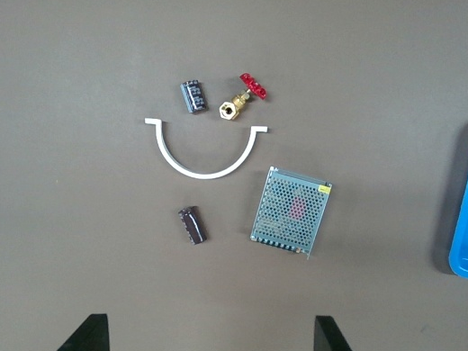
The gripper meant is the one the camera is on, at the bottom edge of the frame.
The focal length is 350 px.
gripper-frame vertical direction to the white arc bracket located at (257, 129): up
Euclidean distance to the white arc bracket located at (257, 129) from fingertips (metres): 0.435
